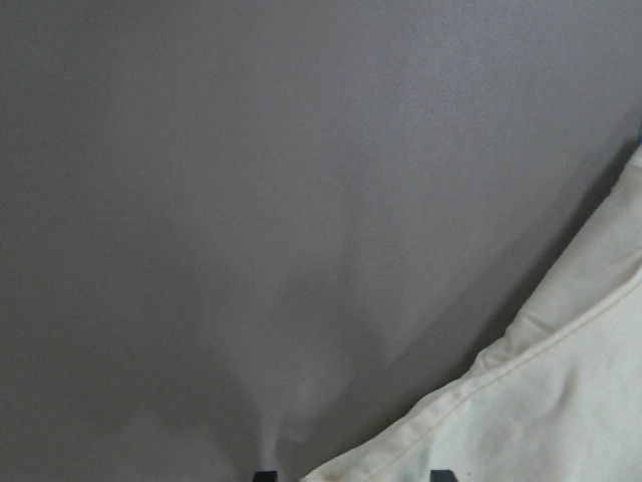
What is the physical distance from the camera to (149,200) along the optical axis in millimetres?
155

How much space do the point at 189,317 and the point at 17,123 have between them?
8.2cm

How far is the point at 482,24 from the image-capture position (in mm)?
188

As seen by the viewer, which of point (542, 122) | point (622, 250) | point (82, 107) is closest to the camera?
point (82, 107)

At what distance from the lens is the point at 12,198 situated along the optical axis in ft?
0.47

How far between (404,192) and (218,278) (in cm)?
7.6

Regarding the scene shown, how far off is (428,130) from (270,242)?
75mm

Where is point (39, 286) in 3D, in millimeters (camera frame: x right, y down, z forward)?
(-88, 13, 146)

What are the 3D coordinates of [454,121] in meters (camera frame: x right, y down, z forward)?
(0.052, -0.048, 0.183)

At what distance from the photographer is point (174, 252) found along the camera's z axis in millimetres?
156

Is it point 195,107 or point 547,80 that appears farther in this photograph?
point 547,80

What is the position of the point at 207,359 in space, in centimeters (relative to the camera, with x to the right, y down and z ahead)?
(-3.8, 3.9, 15.6)

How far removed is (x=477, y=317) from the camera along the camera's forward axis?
181 millimetres

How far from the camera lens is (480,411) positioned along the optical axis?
0.540 ft

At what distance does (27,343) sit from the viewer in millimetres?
144

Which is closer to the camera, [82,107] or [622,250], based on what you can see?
[82,107]

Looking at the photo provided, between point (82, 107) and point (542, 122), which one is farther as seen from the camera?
point (542, 122)

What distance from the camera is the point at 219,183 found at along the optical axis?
0.16 metres

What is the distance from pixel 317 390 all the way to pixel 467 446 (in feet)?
0.18

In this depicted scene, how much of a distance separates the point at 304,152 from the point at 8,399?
12.3 cm

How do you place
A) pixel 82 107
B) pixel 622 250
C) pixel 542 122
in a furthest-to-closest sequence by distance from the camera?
pixel 542 122, pixel 622 250, pixel 82 107

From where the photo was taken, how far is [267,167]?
16.4 cm

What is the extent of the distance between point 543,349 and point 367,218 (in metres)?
0.08
